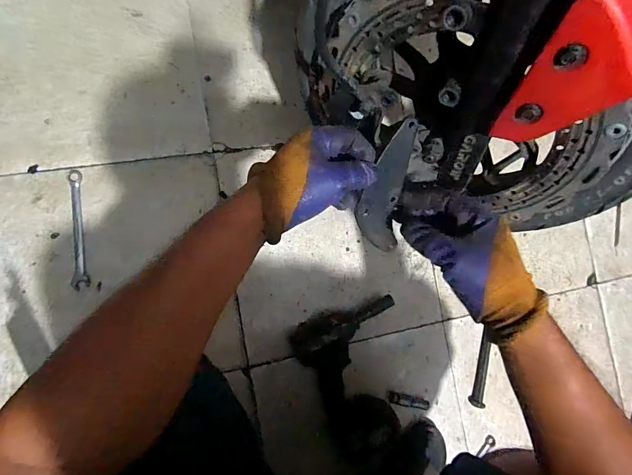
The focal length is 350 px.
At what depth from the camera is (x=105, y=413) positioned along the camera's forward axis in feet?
0.766

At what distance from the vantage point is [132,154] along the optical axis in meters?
0.631

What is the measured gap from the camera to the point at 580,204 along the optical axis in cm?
40.5

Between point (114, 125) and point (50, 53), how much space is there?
15.7 cm

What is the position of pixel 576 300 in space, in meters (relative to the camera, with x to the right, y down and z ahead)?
(0.596, 0.145, 0.805)

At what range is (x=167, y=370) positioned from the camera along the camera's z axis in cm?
27.1

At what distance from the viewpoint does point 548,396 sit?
0.959ft

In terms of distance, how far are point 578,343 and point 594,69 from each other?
2.545 ft

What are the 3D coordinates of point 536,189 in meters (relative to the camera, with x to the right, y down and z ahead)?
(0.245, -0.053, 0.391)

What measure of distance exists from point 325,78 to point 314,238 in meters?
0.328

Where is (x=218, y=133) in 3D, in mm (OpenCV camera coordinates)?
(-187, -200, 675)

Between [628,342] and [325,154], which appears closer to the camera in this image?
[325,154]

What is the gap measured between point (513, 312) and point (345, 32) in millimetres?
312

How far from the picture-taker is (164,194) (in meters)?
0.637

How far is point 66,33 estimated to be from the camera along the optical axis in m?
0.608

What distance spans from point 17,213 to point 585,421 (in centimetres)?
80.1

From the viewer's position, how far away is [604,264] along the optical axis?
82.2cm

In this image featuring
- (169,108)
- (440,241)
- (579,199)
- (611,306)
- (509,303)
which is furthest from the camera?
(611,306)

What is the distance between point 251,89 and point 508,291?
1.904 ft

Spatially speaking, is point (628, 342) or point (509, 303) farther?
point (628, 342)

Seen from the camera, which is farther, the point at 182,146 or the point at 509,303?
the point at 182,146

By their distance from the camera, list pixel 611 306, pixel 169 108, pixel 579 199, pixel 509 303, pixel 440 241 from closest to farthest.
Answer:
pixel 509 303
pixel 440 241
pixel 579 199
pixel 169 108
pixel 611 306

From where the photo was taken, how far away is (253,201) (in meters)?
0.292
